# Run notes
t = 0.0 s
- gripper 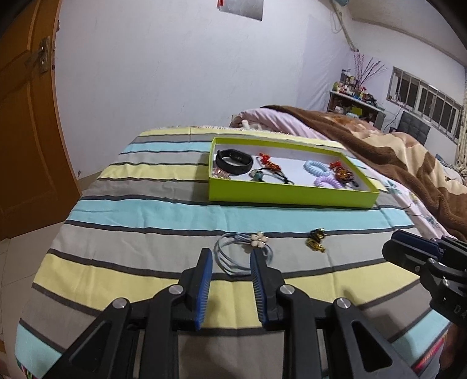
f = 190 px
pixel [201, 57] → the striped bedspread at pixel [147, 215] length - 126.9 cm
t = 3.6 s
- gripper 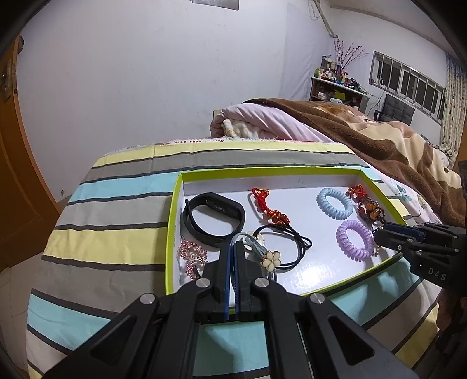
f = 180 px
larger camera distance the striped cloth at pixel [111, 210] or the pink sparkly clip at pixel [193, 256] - the striped cloth
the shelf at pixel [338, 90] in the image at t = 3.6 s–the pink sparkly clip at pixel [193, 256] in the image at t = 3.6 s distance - 256.1 cm
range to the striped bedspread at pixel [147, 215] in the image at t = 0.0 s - 20.7 cm
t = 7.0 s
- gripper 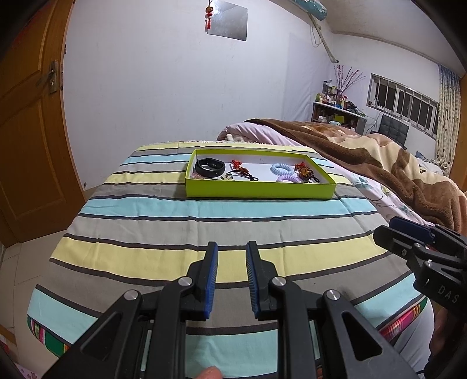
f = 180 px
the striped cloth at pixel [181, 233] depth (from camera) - 22.6 cm
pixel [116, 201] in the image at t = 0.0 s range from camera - 21.8 cm
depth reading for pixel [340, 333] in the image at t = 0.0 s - 4.6 cm
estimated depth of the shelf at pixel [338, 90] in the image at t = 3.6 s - 168.4 cm
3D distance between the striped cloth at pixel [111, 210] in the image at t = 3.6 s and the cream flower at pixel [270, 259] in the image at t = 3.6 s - 19.6 cm
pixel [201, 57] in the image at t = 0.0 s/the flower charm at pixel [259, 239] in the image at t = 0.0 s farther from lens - pixel [201, 57] in the image at t = 0.0 s
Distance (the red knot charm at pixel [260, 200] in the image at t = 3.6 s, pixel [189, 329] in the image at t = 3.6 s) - 16.8 cm
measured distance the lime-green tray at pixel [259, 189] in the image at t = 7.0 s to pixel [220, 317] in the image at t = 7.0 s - 20.4 cm
